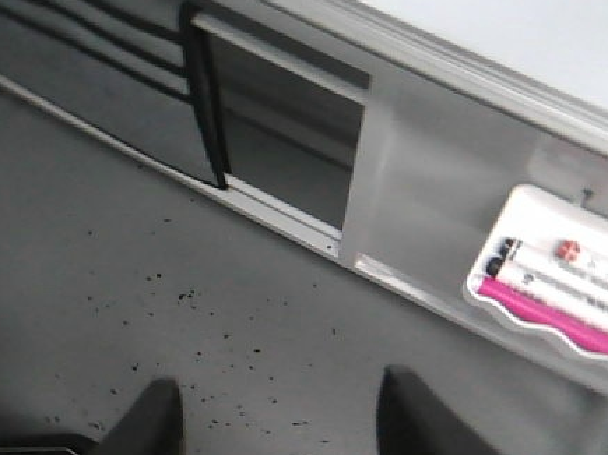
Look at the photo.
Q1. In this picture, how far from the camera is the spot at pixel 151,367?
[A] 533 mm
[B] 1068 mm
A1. [B] 1068 mm

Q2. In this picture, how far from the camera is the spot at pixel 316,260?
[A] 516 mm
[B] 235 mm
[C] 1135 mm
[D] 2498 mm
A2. [C] 1135 mm

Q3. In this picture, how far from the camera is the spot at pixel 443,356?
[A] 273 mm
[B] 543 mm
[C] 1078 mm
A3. [C] 1078 mm

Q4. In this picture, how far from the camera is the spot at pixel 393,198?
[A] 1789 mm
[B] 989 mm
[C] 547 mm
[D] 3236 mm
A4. [C] 547 mm

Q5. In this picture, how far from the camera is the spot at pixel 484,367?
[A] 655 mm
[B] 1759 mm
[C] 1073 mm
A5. [C] 1073 mm

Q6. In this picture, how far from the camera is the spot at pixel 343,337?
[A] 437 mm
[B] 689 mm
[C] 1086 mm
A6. [C] 1086 mm

